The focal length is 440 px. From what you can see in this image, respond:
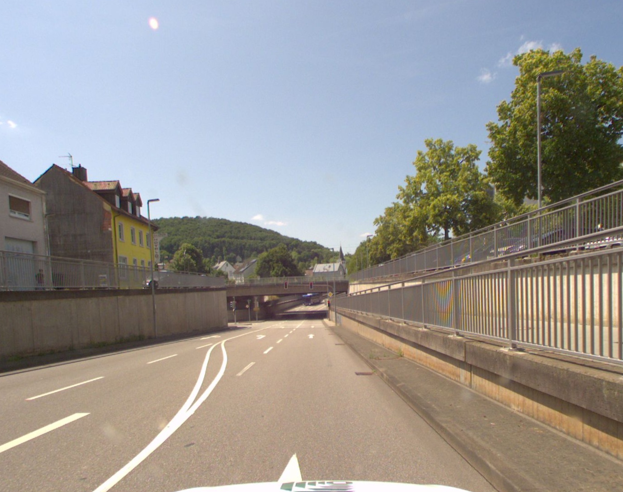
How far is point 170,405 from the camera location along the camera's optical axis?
23.7ft

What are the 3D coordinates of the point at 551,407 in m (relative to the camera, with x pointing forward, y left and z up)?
(4.81, -2.72, -1.80)

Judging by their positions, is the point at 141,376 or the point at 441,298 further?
the point at 141,376

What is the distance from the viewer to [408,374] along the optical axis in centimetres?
914

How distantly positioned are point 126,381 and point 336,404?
18.1ft

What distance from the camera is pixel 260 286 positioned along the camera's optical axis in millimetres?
79576

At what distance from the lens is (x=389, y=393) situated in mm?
7956

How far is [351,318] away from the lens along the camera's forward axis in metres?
31.7

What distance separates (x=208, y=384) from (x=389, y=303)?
828 cm

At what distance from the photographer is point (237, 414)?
658 cm

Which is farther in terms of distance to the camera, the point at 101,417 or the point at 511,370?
the point at 101,417

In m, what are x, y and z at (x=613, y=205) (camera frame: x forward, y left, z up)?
(9.37, -6.24, 0.78)

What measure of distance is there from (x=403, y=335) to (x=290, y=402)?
19.9 feet

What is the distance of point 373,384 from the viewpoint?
8.95 metres

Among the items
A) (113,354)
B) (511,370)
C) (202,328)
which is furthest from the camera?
(202,328)

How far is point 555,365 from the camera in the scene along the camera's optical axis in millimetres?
4593

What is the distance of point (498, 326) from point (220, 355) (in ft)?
37.7

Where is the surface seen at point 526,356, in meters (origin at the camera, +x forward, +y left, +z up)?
(5.23, -2.60, -1.33)

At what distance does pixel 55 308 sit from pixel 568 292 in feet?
57.8

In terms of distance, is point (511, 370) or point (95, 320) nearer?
point (511, 370)

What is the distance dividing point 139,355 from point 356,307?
15048 mm

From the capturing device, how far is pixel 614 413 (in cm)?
362

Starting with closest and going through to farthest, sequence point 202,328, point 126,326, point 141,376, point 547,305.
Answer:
point 547,305, point 141,376, point 126,326, point 202,328
